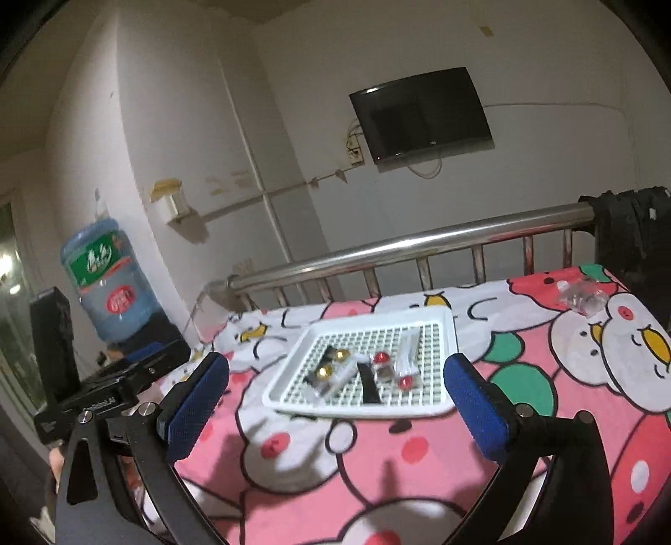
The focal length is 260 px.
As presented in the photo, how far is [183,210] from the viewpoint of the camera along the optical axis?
70.6cm

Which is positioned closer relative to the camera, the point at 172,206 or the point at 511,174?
the point at 172,206

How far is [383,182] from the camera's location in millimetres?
1510

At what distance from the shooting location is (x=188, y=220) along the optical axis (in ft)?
2.530

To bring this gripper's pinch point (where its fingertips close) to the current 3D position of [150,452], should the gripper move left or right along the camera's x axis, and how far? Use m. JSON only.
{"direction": "left", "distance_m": 0.051}

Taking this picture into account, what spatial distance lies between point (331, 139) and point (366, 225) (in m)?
0.617

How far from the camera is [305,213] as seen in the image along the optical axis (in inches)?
62.66

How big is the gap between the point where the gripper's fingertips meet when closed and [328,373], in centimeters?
31.6

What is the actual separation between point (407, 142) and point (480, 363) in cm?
132.5

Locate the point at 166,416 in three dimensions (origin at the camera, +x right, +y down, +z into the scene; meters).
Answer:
(-0.053, 0.043, 0.061)

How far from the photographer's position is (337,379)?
0.408 meters

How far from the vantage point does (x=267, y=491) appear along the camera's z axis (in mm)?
254

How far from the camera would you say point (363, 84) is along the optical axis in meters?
1.229

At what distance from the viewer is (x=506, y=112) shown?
40.89 inches

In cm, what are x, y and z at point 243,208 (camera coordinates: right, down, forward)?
(-39.4, -31.4, 105.3)

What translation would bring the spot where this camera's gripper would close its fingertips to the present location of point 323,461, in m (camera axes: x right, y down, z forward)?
(-0.015, 0.210, 0.159)

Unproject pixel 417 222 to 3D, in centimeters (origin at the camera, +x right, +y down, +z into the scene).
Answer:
(53.5, -36.8, 155.2)

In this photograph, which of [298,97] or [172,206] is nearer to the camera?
[172,206]

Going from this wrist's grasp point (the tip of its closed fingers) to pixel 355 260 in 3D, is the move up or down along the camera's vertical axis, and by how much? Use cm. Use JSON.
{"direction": "up", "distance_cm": 8.4}

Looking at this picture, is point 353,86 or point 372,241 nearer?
point 353,86

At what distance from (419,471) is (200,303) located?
785 millimetres

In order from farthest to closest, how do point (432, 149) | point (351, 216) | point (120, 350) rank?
1. point (351, 216)
2. point (432, 149)
3. point (120, 350)

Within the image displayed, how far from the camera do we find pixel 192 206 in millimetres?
790

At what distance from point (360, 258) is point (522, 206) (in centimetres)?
135.2

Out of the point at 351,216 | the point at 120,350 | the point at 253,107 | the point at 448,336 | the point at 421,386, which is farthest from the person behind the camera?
the point at 351,216

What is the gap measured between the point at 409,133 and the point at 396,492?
1.541 meters

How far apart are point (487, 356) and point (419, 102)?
1395 millimetres
